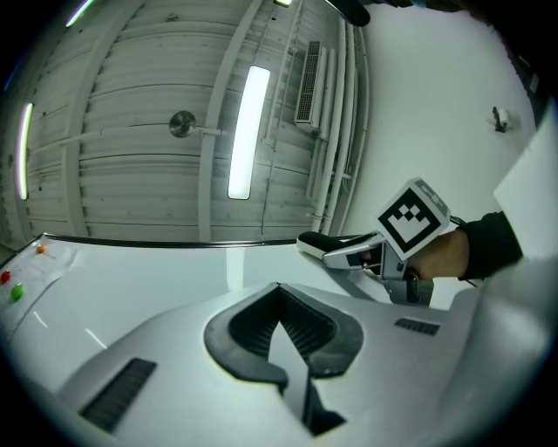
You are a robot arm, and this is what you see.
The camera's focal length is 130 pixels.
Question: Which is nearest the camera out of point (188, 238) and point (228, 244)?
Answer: Point (228, 244)

